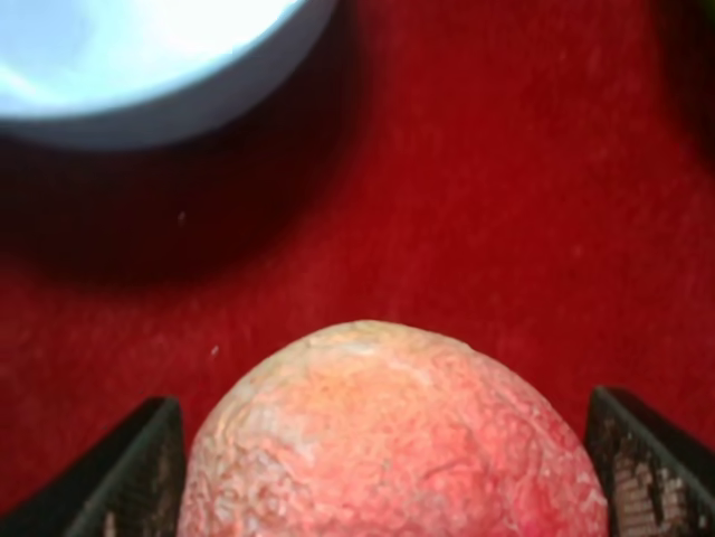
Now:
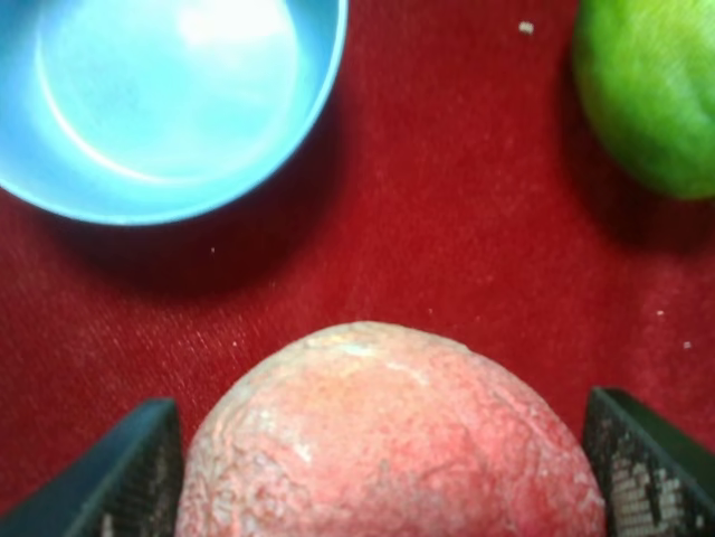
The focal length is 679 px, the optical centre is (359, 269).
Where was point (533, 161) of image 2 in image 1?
[628, 88]
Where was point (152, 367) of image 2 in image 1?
[92, 390]
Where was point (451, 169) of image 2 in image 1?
[516, 99]
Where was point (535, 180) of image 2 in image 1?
[632, 114]
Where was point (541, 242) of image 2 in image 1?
[644, 199]
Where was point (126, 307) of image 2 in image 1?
[55, 301]
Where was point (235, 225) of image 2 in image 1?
[214, 180]
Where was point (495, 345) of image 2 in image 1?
[587, 346]
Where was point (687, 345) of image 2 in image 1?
out of view
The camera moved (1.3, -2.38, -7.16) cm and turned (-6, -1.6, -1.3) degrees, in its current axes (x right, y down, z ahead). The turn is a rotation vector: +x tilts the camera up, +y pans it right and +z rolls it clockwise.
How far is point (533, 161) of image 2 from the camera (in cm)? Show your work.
Same point in image 1: (628, 88)
Lens distortion: small
Corrected for the turn = (628, 88) rotated by (6, 1.6, 1.3) degrees = (665, 13)
Shift in y = 13 - 161 = -148 px
Pixels from centre = 13 - 269 = -256 px
Depth = (focal length · move down - pixels from centre · move ahead) / shift = (679 · (-2.38) - (-256) · (-7.16)) / (-148) = (-1616.02 - 1832.96) / (-148) = -3448.98 / (-148) = 23.3 cm
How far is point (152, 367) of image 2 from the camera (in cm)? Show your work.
Same point in image 1: (92, 390)
Lens distortion: small
Corrected for the turn = (92, 390) rotated by (6, 1.6, 1.3) degrees = (115, 311)
Shift in y = 311 - 367 = -56 px
Pixels from centre = 311 - 269 = 42 px
Depth = (focal length · move down - pixels from centre · move ahead) / shift = (679 · (-2.38) - 42 · (-7.16)) / (-56) = (-1616.02 - (-300.72)) / (-56) = -1315.3 / (-56) = 23.5 cm
